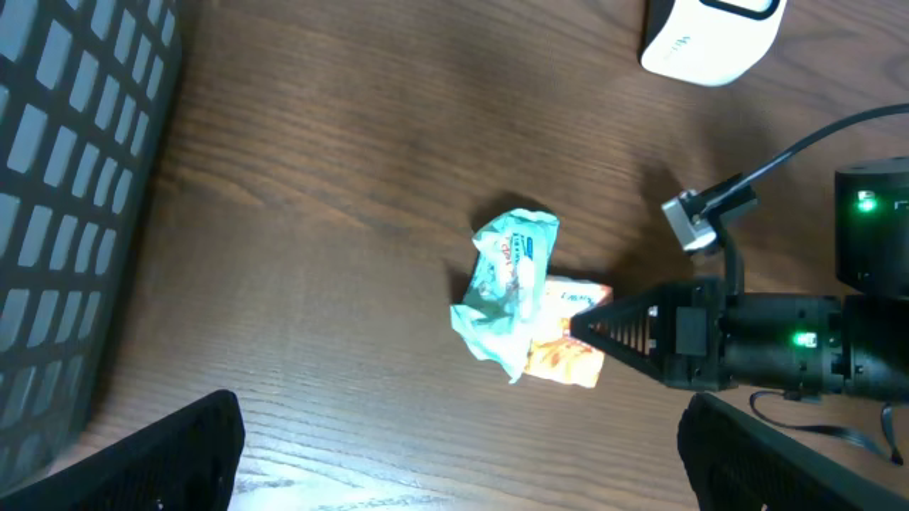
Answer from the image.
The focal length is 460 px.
Which way, right or left in the image, would the white barcode scanner be shoved if the teal packet at [493, 317] were pushed straight into it? right
If a caption for this image read 'the white barcode scanner is on the left, the teal packet at [493, 317] is on the right', would the caption contain an error? yes
